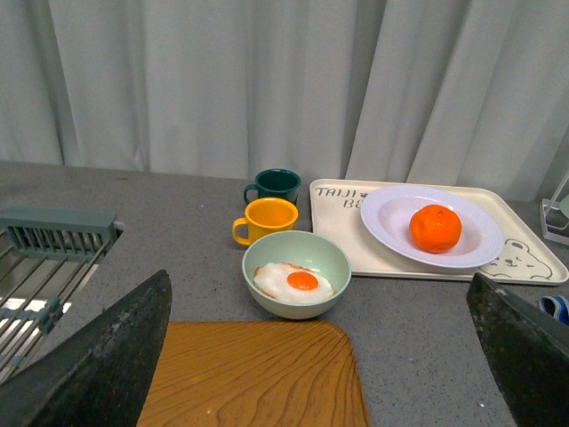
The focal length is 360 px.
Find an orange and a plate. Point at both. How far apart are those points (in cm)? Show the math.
Orange: pixel (436, 229), depth ~ 52.4 cm
Plate: pixel (471, 250), depth ~ 56.1 cm
Gap in the image plane ~ 8.1 cm
Depth gap = 56.1 - 52.4 = 3.7 cm
Straight-line distance = sqrt(gap in the image plane**2 + depth gap**2) = sqrt(8.1**2 + 3.7**2) = 8.9 cm
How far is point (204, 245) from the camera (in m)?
0.544
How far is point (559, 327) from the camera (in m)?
0.074
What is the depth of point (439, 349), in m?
0.410
